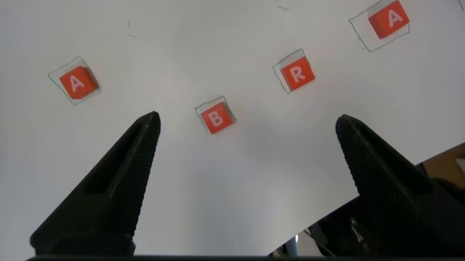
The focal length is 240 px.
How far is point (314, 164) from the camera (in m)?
0.30
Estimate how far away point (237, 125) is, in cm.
29.8
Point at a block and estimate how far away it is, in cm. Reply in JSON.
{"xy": [78, 82], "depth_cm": 27.9}
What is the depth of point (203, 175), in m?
0.31
